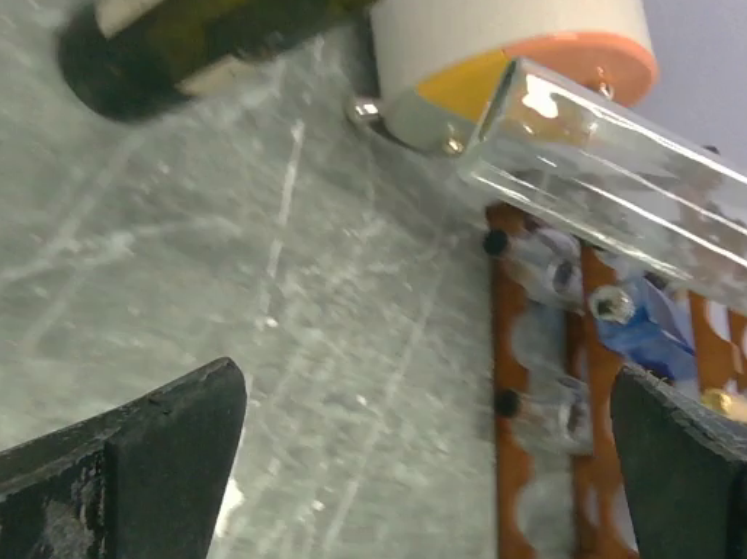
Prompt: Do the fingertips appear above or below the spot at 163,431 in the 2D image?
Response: The fingertips appear above the spot at 163,431 in the 2D image.

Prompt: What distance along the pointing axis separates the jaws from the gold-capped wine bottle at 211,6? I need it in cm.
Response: 21.1 cm from the fingertips.

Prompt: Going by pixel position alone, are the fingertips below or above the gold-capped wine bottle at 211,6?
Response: The fingertips appear below the gold-capped wine bottle at 211,6 in the image.

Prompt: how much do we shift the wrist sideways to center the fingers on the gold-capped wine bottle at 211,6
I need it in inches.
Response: Around 4.3 in to the left.

